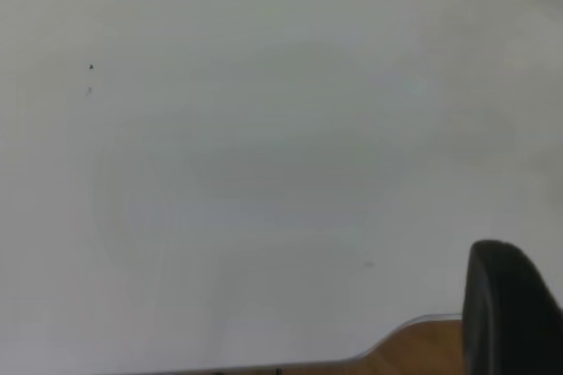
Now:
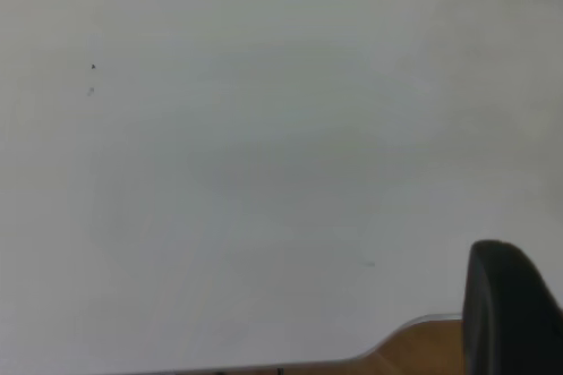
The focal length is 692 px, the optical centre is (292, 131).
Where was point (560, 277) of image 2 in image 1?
[557, 278]
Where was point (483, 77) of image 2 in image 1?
[481, 78]
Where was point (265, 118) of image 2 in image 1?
[263, 119]
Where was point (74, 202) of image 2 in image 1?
[72, 203]
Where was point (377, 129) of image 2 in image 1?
[375, 130]
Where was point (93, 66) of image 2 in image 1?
[90, 66]
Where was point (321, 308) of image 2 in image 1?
[319, 309]
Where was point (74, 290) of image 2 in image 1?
[72, 291]
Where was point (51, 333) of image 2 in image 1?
[49, 334]
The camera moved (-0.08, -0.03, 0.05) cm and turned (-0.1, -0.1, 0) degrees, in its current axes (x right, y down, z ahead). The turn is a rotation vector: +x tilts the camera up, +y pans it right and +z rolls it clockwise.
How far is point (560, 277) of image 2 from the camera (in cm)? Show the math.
Match in image 1: (557, 278)
Lens distortion: small
Without the rotation = (557, 278) rotated by (0.1, 0.1, 0) degrees = (558, 277)
Disparity in x = 558 - 560 = -2 px, too small to triangulate
Estimated depth ≈ 46.9 cm
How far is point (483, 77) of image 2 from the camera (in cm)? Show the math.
Match in image 1: (481, 78)
Lens distortion: small
Without the rotation = (481, 78) rotated by (0.1, 0.1, 0) degrees = (482, 77)
Disparity in x = 482 - 483 = -1 px, too small to triangulate
Estimated depth ≈ 54.3 cm
